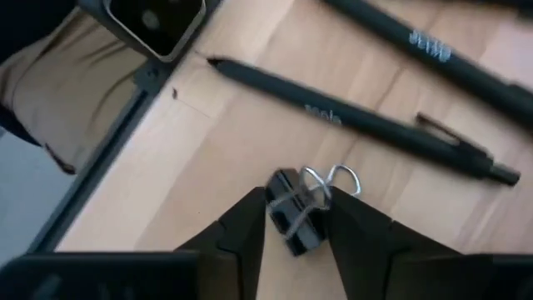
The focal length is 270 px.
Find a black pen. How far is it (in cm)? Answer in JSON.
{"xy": [460, 155], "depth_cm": 10.0}
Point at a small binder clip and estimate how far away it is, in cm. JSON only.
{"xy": [295, 207], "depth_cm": 10.7}
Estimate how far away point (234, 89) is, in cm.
14.7
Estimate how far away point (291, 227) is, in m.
0.107
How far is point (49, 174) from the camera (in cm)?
104.7
